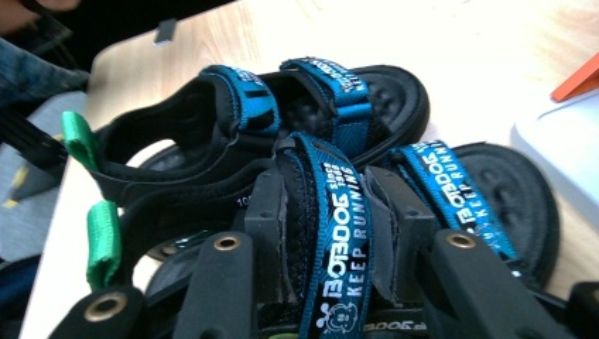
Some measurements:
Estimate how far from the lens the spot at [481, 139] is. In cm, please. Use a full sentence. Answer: Seen from the camera, the spot at [481, 139] lies at a depth of 18.8 centimeters.
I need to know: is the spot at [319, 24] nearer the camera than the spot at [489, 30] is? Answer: no
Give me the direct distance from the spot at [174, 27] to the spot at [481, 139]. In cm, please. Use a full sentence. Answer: The Euclidean distance from the spot at [174, 27] to the spot at [481, 139] measures 34.4 centimeters.
